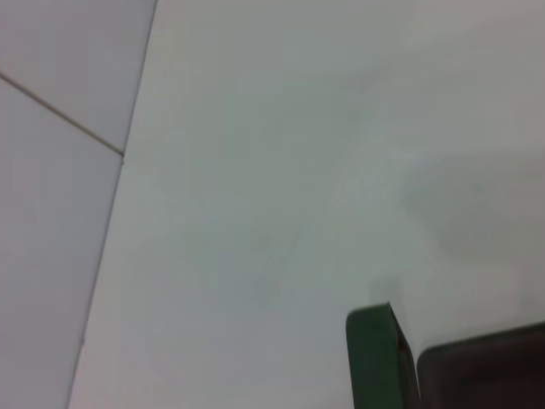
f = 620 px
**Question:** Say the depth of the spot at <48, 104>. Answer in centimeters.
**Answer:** 41.4

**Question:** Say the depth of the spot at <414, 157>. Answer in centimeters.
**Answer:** 32.0

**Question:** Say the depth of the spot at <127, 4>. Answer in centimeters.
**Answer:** 48.8

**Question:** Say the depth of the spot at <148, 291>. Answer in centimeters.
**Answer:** 39.0

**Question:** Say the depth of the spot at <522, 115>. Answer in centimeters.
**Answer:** 29.6

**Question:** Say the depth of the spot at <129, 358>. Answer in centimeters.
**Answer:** 37.7

